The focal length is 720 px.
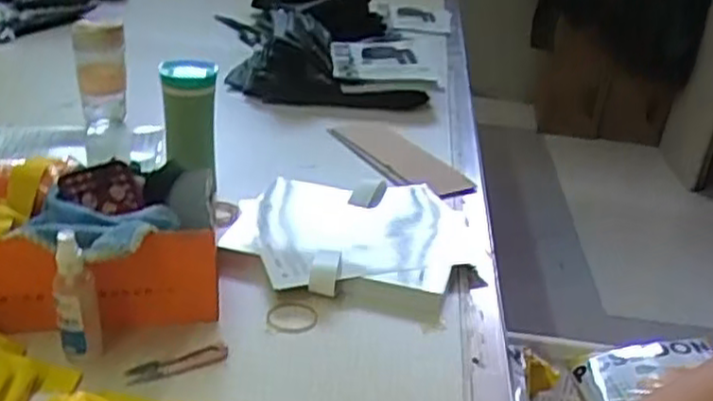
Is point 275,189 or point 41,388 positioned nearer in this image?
point 41,388

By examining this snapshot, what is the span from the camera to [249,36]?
5.229ft

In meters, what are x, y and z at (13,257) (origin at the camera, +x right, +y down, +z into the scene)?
(-0.329, 0.055, 0.692)

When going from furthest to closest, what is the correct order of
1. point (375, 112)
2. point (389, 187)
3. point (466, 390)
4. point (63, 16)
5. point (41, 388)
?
point (63, 16)
point (375, 112)
point (389, 187)
point (466, 390)
point (41, 388)

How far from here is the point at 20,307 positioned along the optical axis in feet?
2.393

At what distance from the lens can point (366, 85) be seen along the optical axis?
1520 millimetres

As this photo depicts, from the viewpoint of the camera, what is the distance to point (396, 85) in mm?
1538

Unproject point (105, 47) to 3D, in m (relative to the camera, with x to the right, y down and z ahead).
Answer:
(-0.393, -0.239, 1.130)

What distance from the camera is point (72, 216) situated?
0.742m

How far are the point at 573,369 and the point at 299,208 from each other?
0.804 meters

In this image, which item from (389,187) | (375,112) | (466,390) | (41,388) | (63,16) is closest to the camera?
(41,388)

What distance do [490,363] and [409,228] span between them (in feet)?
1.346

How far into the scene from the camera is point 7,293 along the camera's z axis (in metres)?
0.718

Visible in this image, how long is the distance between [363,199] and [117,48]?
17.63 inches

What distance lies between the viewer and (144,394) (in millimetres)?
696

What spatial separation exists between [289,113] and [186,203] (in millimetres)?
623

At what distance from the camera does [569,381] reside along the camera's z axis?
5.283 ft

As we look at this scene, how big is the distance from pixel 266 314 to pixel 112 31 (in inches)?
21.31

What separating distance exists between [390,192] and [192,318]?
409mm

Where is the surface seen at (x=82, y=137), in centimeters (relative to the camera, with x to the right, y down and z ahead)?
(-44.7, -10.3, 118.0)

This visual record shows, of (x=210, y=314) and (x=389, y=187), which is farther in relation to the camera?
(x=389, y=187)

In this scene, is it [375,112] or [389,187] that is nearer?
[389,187]

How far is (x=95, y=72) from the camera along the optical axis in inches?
45.75
